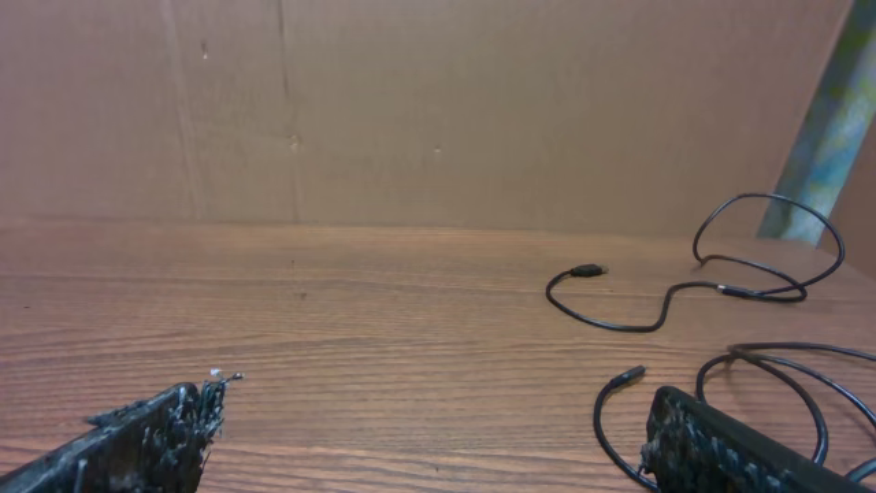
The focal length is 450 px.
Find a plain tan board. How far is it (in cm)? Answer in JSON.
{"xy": [552, 115], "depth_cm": 56.9}
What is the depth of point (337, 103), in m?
0.567
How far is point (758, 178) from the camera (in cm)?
59.9
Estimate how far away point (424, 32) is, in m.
0.531
